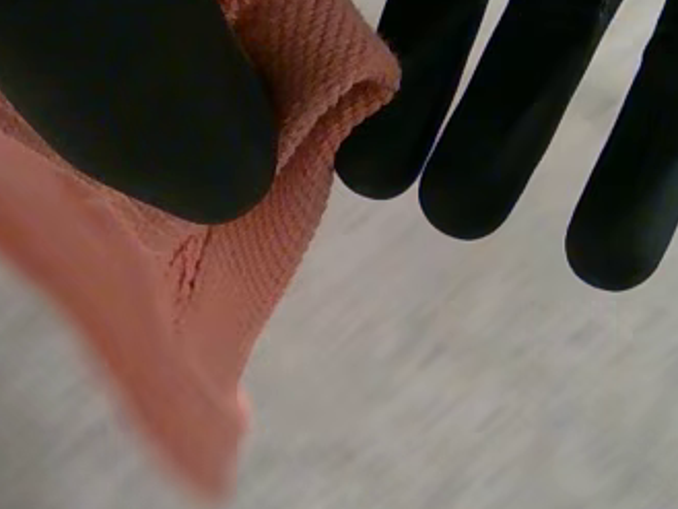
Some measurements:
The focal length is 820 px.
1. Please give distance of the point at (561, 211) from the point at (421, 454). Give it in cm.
17.4 cm.
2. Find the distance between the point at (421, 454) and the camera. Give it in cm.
48.3 cm.
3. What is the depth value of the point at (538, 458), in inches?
18.9 in.
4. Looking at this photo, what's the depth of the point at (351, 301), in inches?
19.8 in.
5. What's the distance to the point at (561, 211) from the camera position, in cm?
50.8 cm.
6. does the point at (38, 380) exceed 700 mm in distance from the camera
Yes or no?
No.
